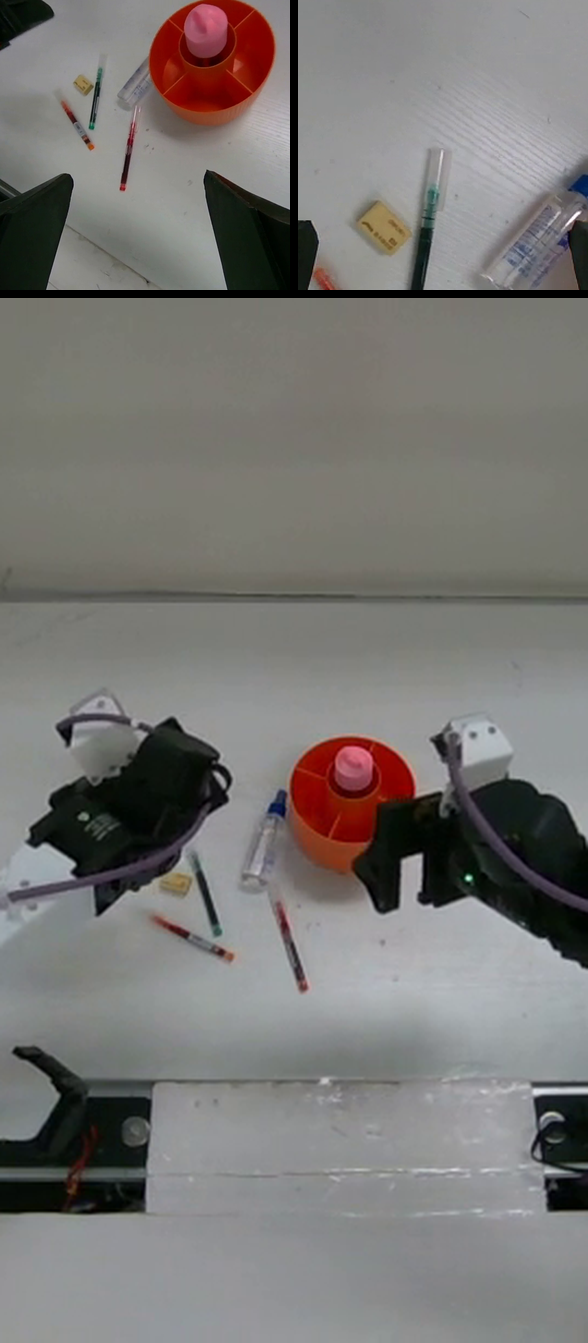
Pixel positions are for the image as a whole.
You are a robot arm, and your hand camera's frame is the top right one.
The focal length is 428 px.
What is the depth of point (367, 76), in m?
0.288
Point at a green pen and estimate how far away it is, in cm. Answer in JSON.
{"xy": [421, 253], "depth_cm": 29.4}
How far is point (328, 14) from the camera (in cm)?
28.1
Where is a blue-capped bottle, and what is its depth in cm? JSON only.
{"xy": [543, 242], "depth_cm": 31.9}
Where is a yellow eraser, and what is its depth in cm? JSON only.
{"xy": [383, 227], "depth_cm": 28.2}
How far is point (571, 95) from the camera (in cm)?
33.0
